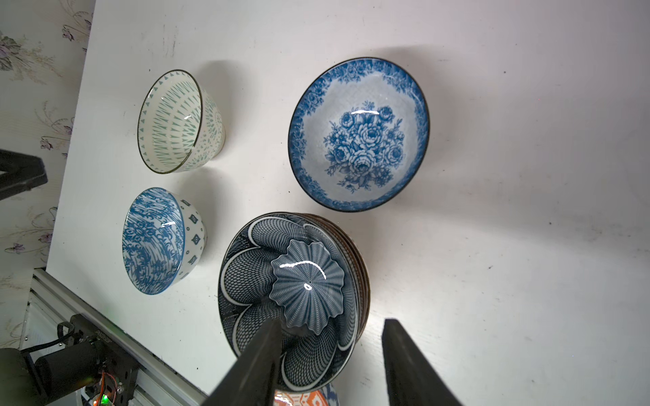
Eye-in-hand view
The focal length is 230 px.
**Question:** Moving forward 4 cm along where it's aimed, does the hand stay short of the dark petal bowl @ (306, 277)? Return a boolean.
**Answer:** True

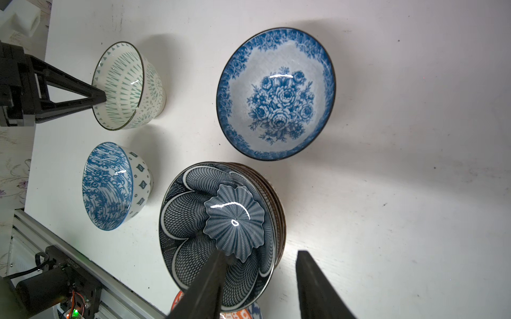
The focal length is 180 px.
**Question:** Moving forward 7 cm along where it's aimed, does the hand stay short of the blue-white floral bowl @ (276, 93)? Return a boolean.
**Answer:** True

